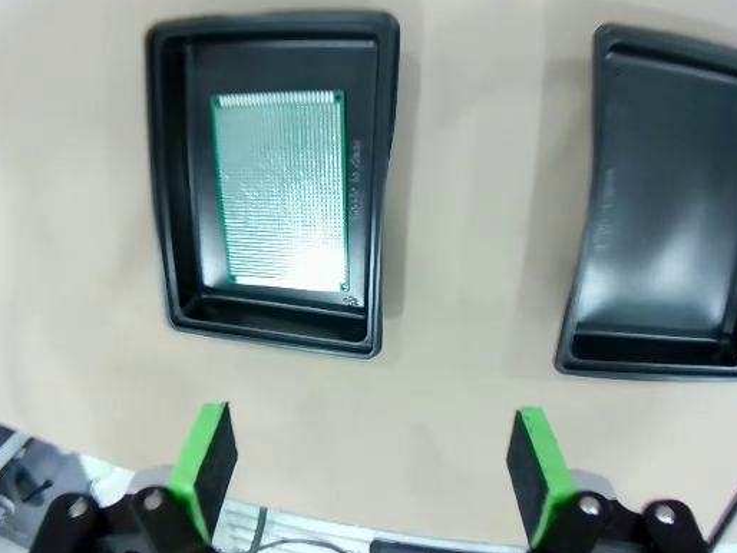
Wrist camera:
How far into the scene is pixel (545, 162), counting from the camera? 26.3 centimetres.
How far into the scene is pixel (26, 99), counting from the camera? 30.2 centimetres.
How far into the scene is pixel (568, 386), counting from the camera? 31.4 centimetres.
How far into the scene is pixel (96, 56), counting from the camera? 28.1 centimetres.
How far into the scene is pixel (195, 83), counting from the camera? 27.8 centimetres.
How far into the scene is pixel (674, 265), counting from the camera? 26.9 centimetres.
